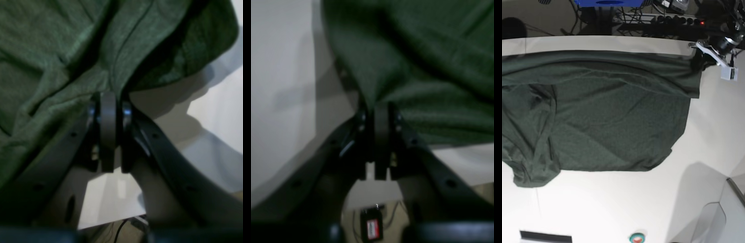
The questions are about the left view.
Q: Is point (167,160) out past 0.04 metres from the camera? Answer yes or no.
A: yes
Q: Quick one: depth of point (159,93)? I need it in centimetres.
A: 15 centimetres
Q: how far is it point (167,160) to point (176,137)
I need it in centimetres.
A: 9 centimetres
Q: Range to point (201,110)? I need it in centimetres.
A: 14 centimetres
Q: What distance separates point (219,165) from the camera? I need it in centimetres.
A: 14 centimetres
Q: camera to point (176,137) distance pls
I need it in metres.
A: 0.15 metres
